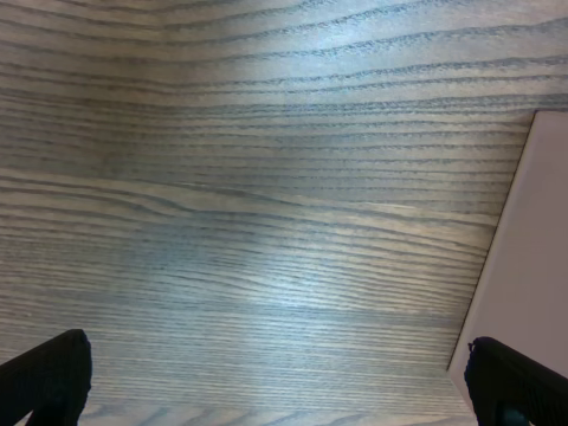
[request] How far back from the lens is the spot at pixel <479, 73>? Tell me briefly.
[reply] Maybe 19.3 cm.
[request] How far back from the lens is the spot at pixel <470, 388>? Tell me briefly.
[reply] 9.5 cm from the camera.
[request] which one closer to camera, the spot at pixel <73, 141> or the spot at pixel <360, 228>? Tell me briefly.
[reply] It's the spot at pixel <73, 141>.
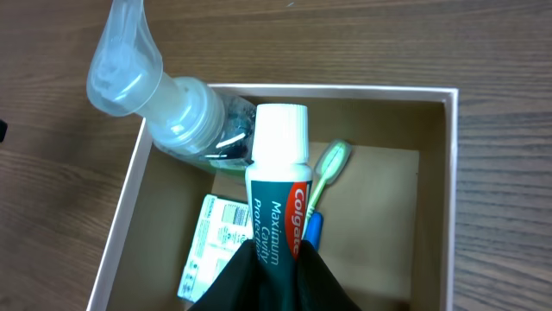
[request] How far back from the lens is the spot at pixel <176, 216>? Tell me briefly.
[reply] Maybe 22.7 cm.
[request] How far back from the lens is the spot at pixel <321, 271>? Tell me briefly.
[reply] 7.0 cm from the camera.
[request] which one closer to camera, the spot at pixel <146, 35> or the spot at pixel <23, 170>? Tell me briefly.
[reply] It's the spot at pixel <146, 35>.
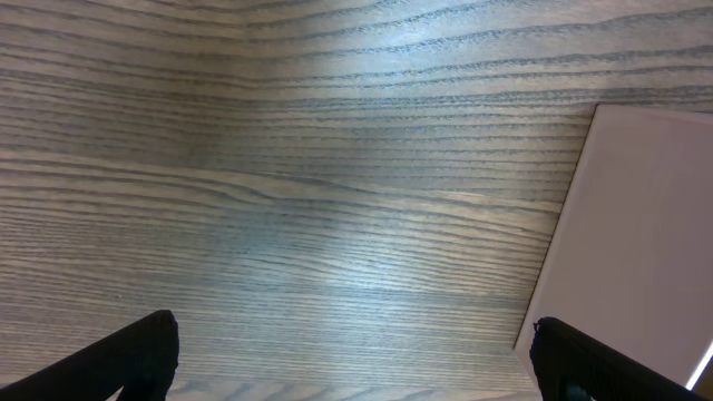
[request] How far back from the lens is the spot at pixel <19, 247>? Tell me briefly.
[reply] Maybe 20.8 cm.
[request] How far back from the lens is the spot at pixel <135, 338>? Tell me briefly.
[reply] 7.7 cm from the camera.
